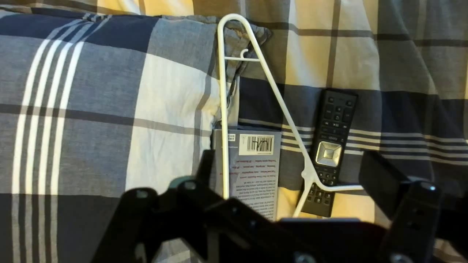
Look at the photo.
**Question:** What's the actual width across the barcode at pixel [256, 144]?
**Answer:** 0.028 m

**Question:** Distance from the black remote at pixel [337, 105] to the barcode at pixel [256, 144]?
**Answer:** 0.132 m

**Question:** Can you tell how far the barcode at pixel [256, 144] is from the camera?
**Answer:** 0.372 m

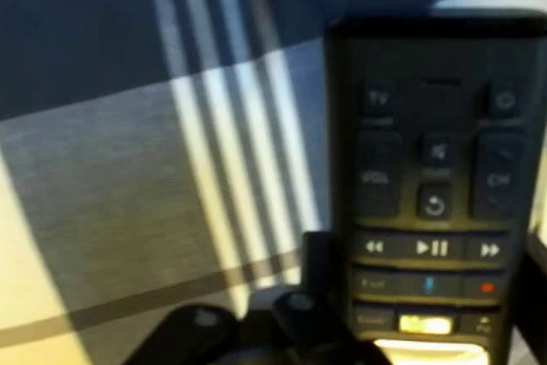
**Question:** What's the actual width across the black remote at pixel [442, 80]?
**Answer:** 0.046 m

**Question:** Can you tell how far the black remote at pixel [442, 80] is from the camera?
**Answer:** 0.131 m

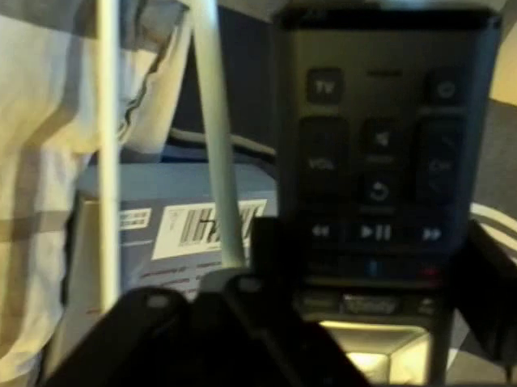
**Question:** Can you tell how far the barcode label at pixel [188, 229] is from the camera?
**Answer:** 0.276 m

